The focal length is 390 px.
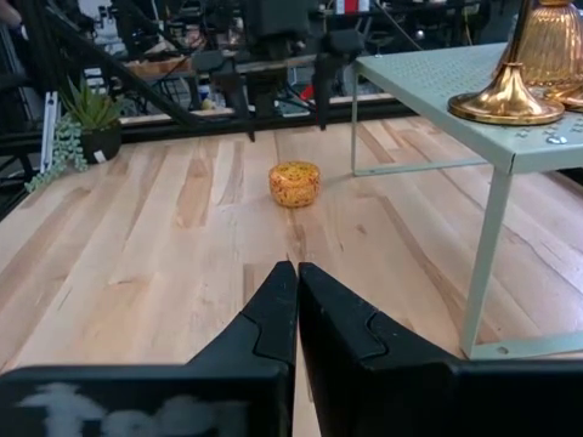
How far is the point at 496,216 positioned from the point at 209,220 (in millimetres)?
317

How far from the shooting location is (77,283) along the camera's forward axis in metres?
0.372

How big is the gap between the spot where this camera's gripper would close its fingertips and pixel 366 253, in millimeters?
292

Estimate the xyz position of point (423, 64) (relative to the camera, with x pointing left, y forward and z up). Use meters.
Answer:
(-0.133, 0.412, 0.157)

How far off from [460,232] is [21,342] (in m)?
0.418

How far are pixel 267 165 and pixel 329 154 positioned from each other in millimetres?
99

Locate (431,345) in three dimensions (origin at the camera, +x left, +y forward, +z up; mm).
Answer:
(-23, 66, -21)

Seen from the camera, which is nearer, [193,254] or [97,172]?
[193,254]

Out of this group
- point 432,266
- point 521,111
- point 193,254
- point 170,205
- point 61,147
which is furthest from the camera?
point 61,147

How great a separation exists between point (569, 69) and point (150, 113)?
0.732m

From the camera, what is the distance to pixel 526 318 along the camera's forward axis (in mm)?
311

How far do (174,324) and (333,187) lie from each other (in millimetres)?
281

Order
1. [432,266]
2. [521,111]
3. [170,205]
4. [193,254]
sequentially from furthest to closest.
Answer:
1. [170,205]
2. [193,254]
3. [432,266]
4. [521,111]

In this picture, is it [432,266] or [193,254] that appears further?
[193,254]

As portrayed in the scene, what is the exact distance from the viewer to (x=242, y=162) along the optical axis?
61.6 cm

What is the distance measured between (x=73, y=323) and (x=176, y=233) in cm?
14.8

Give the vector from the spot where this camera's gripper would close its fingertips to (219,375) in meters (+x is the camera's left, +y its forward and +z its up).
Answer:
(0.009, -0.076, 0.005)

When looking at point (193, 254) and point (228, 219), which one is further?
point (228, 219)

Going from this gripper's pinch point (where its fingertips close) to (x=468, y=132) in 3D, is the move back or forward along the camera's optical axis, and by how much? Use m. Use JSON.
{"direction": "forward", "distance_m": 0.137}

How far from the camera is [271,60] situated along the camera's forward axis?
1.394 feet

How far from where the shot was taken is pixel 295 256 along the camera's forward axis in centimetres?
39.4

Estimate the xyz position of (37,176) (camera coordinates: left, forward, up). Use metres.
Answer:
(0.390, 0.578, 0.064)

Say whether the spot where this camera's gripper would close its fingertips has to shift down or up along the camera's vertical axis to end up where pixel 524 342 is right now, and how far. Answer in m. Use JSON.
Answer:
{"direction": "down", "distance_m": 0.070}

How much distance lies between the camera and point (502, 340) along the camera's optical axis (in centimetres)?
29.4

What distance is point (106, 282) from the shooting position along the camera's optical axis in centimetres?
37.0

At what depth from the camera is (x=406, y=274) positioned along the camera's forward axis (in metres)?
0.362

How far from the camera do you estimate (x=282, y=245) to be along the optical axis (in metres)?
0.410
